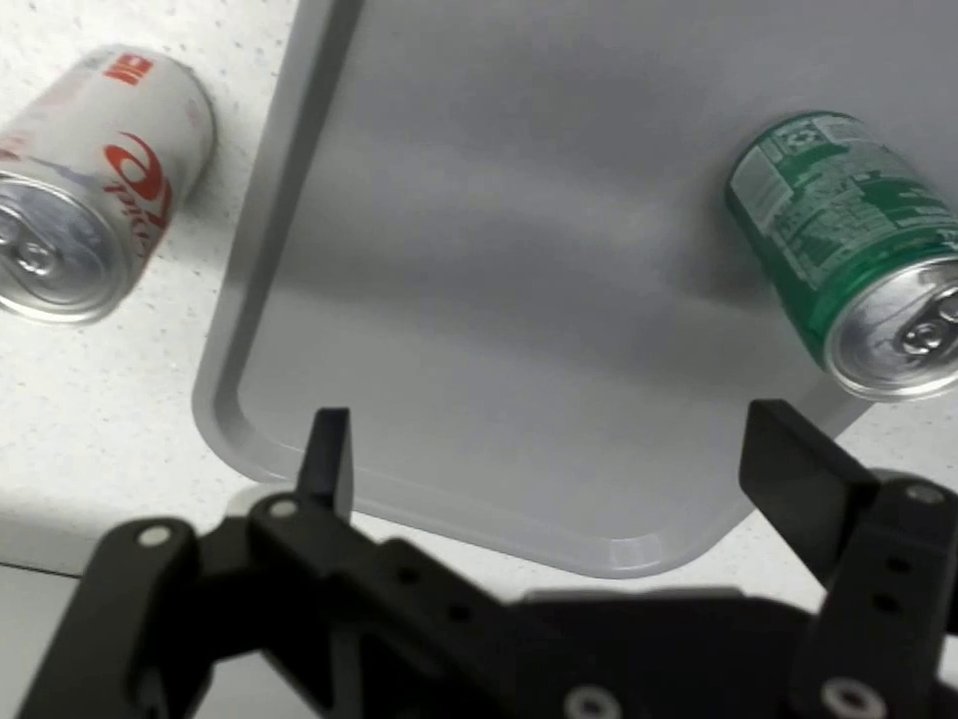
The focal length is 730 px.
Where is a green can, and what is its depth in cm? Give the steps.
Position in the image: (864, 230)
Edges: (799, 336), (931, 190)
Apparent size = sqrt((931 - 799)**2 + (336 - 190)**2) = 197 px
Physical size ~ 5.7 cm
Distance = focal length * physical size / apparent size = 730 * 5.7 / 197 = 21.1 cm
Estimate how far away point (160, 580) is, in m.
0.096
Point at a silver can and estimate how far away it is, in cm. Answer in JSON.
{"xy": [84, 181], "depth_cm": 20.4}
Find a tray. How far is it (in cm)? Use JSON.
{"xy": [505, 259], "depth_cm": 32.3}
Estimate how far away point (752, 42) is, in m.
0.261
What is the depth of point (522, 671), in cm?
7.2
